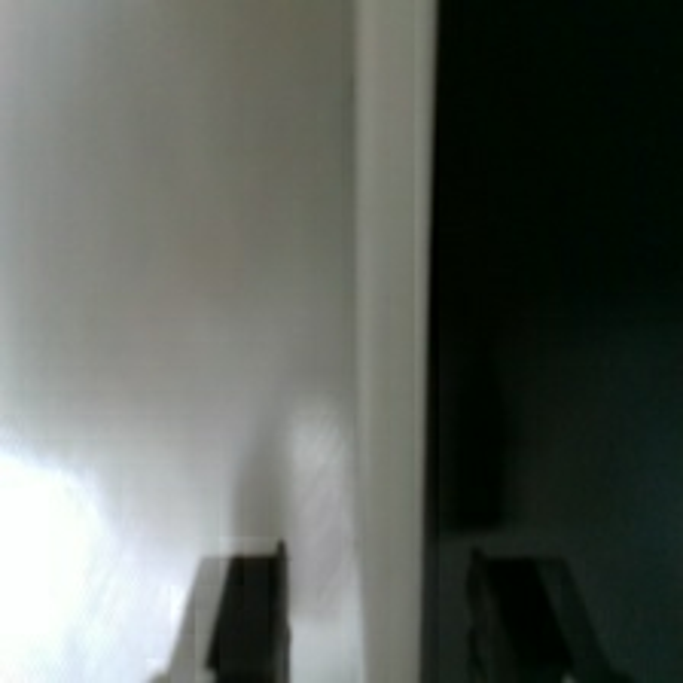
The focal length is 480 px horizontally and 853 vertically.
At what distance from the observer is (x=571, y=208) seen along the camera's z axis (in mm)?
87

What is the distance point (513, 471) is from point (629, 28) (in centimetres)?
4.9

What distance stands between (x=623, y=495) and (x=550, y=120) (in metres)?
0.047

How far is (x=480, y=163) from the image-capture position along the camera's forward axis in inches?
3.33

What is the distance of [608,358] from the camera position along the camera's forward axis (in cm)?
9.3

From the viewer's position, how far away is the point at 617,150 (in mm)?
85

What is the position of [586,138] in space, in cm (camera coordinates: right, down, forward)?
(4.2, -1.9, 8.4)

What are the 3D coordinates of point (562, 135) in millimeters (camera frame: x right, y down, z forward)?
(38, -20, 84)

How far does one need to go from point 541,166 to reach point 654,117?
0.065ft

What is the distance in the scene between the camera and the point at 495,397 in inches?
3.68

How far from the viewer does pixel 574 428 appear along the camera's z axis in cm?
9.5

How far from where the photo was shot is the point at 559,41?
8.1 centimetres

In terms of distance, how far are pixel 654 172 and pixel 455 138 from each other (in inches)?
1.43

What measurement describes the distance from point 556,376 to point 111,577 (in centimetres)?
9.1

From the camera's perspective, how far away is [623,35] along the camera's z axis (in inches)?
3.19

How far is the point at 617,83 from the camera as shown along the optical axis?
0.083 metres

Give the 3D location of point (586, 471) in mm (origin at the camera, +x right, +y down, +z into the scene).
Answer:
(48, 15, 97)
